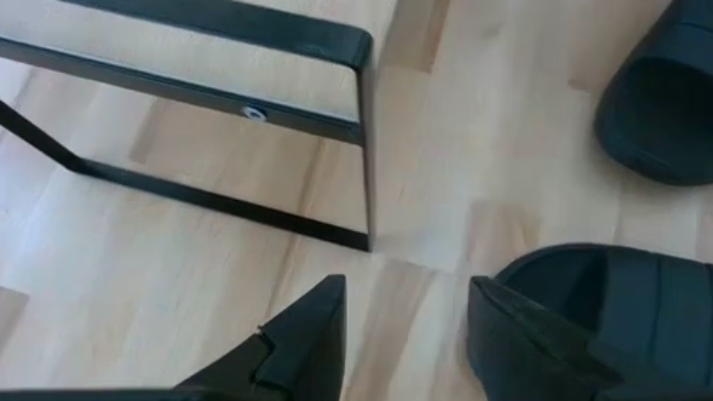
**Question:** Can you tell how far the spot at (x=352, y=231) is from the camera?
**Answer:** approx. 281 millimeters

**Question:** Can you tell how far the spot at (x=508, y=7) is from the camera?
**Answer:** approx. 330 millimeters

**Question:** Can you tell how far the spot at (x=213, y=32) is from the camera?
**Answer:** approx. 112 millimeters

